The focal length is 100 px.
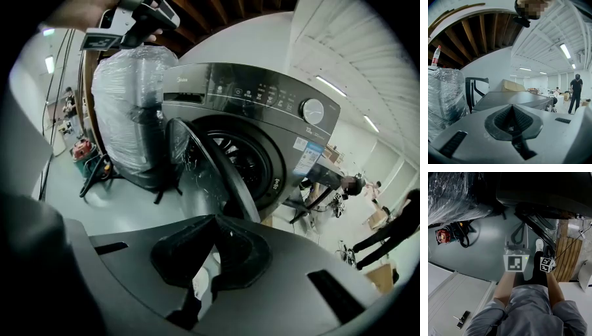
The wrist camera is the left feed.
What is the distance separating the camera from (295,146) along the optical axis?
9.12 inches

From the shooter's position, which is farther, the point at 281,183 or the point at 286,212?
the point at 286,212

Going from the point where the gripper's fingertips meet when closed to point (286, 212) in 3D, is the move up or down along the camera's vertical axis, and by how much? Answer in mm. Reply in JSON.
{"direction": "down", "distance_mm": 577}

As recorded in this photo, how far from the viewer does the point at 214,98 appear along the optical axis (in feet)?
0.796

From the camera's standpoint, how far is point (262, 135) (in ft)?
0.829

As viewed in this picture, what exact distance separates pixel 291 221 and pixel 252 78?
1.575 meters

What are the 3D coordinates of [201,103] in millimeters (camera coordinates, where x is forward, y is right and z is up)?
(264, -36, 187)

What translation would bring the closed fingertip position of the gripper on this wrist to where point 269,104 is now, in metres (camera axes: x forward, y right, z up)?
(0.099, 0.144, 0.209)

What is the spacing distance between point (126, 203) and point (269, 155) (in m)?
1.049

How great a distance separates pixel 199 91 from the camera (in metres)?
0.246

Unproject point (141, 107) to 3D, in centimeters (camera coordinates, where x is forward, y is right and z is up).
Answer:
(45.2, -41.9, 35.0)

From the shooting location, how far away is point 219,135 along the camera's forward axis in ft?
0.972

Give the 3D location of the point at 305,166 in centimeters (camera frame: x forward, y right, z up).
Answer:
(24.9, 29.3, 0.3)

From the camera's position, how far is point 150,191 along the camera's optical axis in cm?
78.8

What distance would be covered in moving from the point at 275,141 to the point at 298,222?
152.0 centimetres

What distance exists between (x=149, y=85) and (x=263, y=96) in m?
0.619

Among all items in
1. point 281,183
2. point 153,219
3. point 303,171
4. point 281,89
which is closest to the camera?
point 281,89

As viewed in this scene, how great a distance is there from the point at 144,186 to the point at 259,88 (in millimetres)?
976

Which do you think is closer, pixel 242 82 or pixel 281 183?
pixel 242 82

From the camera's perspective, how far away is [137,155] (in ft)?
1.888

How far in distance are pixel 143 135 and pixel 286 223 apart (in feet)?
5.755

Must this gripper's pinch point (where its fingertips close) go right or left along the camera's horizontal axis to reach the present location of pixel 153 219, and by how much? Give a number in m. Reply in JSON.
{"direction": "left", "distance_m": 0.444}

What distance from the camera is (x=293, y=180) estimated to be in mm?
288

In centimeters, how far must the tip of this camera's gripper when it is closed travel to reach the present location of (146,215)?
80.3

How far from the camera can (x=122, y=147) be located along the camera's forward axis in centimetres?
54.5

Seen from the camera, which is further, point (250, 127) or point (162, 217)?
point (162, 217)

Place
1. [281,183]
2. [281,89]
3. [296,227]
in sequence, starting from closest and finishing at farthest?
[281,89]
[281,183]
[296,227]
